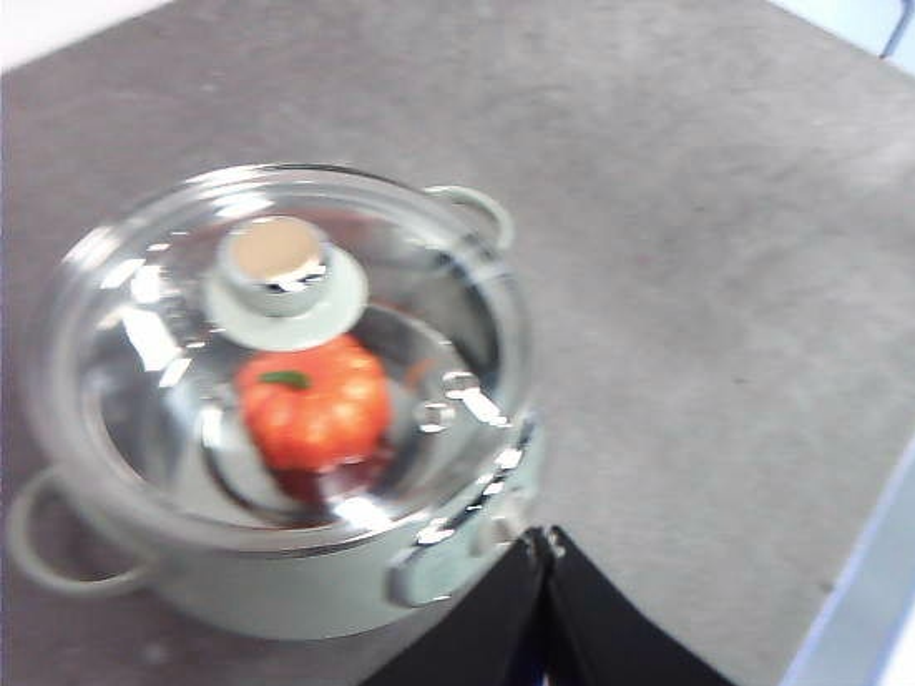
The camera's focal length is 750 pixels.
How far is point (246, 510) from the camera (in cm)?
41.6
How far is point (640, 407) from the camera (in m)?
0.550
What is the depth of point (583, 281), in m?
0.611
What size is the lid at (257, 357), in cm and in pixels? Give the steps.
True span ≈ 23.6 cm
Opposite edges: (33, 348), (525, 368)
Span in the image = √((525 − 33)² + (368 − 348)²) = 492 px
